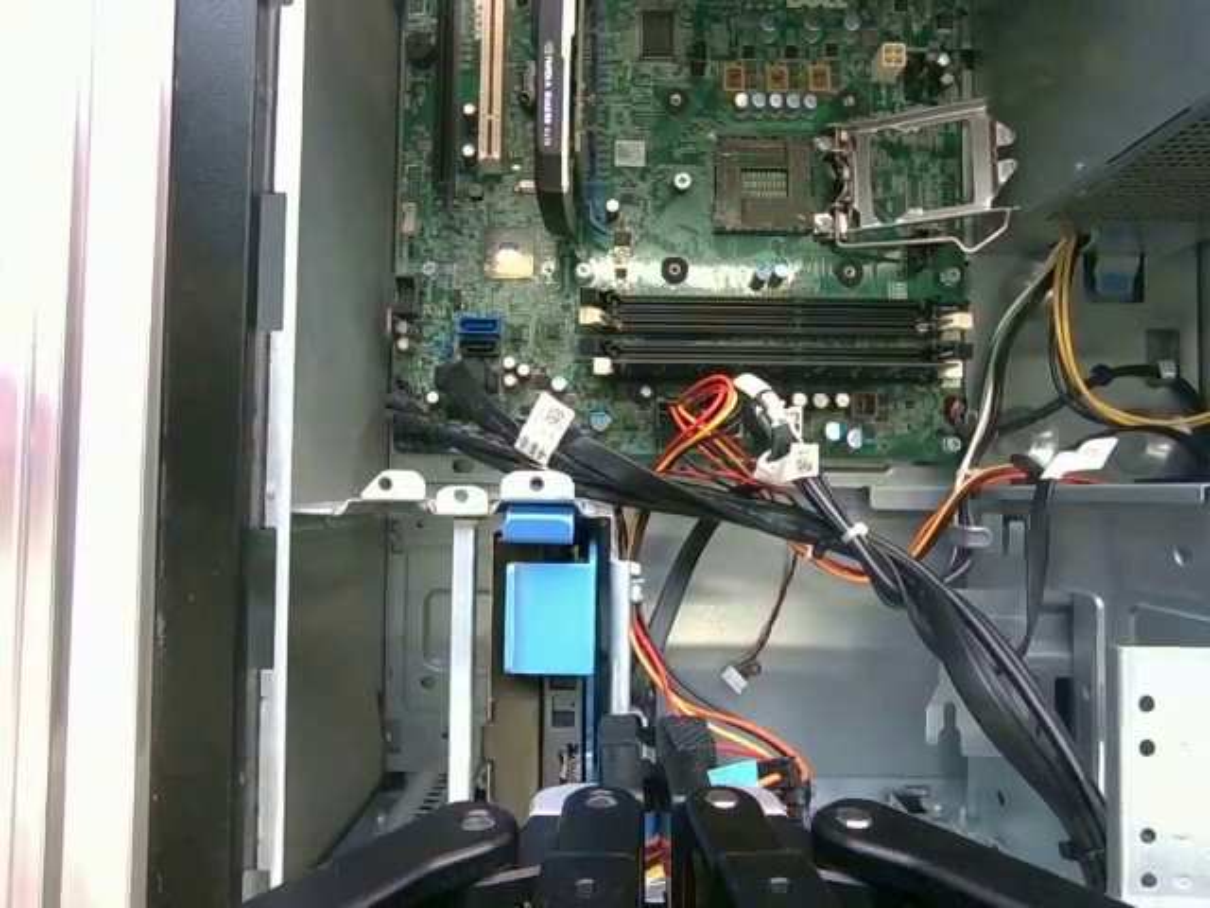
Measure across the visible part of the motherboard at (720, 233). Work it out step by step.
True size ≈ 22.3 cm
Edge pixels: (397, 233), (929, 233)
Size in pixels = 929 − 397 = 532 px
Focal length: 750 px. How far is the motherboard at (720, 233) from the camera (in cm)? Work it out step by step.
Depth = focal length × true size / size in pixels = 750 × 22.3 / 532 = 31.4 cm
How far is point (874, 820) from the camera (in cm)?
10.7
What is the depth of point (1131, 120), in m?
0.229
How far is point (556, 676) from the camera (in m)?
0.181
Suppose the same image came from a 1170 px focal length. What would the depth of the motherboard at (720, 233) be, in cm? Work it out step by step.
Depth = focal length × true size / size in pixels = 1170 × 22.3 / 532 = 49.0 cm
